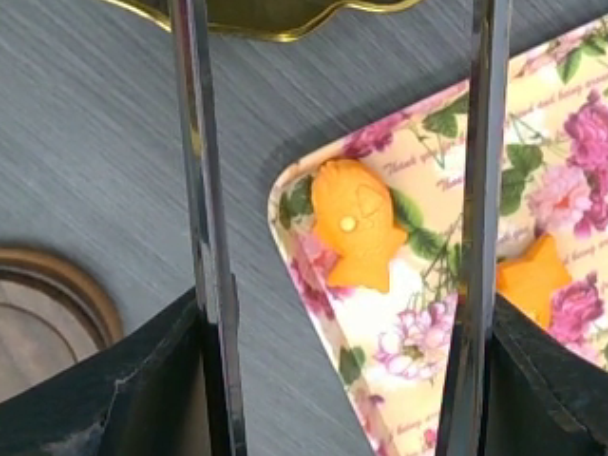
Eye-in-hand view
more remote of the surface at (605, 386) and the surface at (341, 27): The surface at (341, 27).
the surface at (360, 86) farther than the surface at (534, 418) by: 0.236 m.
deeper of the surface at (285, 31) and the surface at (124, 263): The surface at (124, 263).
